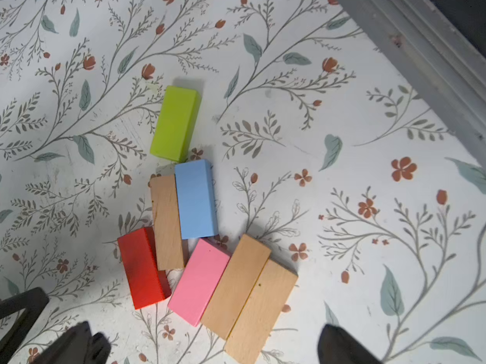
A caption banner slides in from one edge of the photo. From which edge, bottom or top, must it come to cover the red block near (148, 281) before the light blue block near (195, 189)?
bottom

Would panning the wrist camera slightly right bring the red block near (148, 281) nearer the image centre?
no

